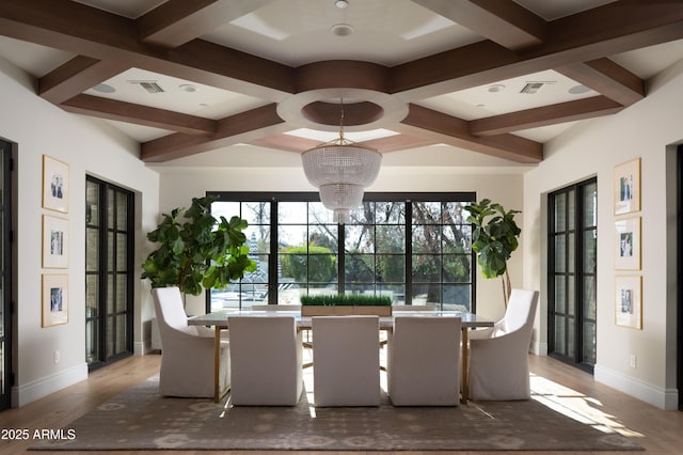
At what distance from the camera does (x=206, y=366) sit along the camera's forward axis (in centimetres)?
508

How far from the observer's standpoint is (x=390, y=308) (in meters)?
5.55

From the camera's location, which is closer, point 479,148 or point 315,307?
point 315,307

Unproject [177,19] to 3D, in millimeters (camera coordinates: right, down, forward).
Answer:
(-980, -1242, 3549)

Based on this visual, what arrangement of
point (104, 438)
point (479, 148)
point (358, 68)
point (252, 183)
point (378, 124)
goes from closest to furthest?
point (104, 438), point (358, 68), point (378, 124), point (479, 148), point (252, 183)

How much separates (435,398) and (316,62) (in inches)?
113

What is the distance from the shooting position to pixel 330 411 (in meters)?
4.60

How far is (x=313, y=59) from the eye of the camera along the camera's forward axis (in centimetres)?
467

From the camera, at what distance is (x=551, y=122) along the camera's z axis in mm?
5867

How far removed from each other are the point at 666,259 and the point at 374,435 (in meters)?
2.81

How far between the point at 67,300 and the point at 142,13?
10.2ft

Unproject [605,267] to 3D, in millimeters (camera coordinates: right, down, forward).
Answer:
(2657, 403, 5965)

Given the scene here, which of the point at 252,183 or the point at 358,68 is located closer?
the point at 358,68

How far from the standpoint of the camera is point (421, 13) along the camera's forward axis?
3.82 m

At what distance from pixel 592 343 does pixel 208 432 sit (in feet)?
14.4

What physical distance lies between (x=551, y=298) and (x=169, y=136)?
5.27 m

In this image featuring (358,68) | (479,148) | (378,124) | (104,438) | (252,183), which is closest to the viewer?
(104,438)

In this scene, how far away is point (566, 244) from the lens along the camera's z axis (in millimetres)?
7328

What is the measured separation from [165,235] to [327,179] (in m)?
3.33

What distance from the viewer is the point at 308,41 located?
4.29 m

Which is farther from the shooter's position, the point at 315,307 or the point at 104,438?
the point at 315,307

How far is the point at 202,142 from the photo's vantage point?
662cm

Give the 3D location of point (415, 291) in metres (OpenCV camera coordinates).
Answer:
(1.07, 0.92, 8.57)
